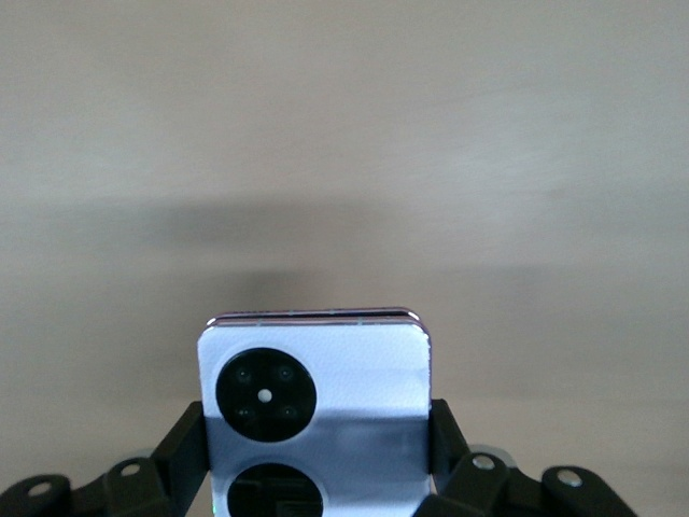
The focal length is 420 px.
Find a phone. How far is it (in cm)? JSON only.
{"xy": [317, 395], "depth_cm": 12.8}
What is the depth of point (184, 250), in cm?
28.3
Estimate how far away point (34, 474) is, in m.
0.31
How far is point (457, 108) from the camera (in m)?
0.26
